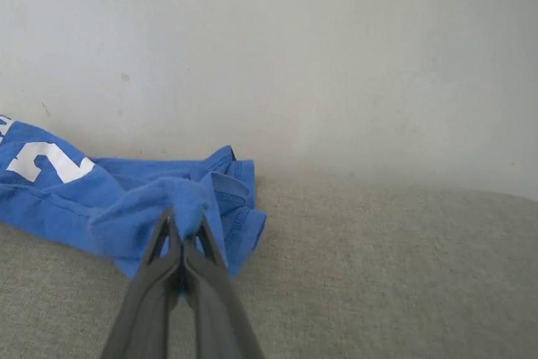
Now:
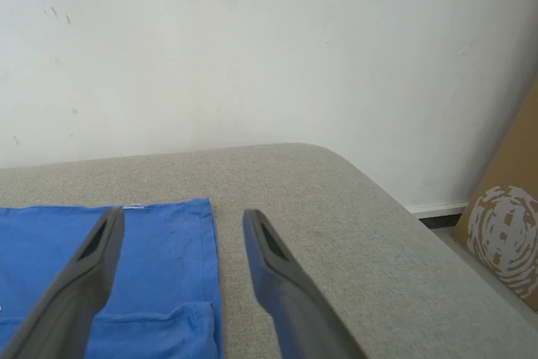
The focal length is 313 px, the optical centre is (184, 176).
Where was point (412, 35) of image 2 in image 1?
out of view
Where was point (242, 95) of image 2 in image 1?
[433, 92]
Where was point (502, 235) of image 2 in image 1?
out of view
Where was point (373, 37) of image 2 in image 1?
out of view
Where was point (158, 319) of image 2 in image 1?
out of view
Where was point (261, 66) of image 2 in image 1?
[498, 39]
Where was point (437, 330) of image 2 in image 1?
out of view
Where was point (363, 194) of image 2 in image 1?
out of view
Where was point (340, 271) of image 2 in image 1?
out of view
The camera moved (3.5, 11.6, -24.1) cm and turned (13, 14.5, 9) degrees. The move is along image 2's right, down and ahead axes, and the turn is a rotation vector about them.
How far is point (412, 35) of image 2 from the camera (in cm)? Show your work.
Same point in image 1: out of view, so can't triangulate
Depth: about 55.9 cm
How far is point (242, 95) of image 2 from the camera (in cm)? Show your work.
Same point in image 1: (433, 92)
Lens distortion: too large to triangulate
Depth: about 59.3 cm
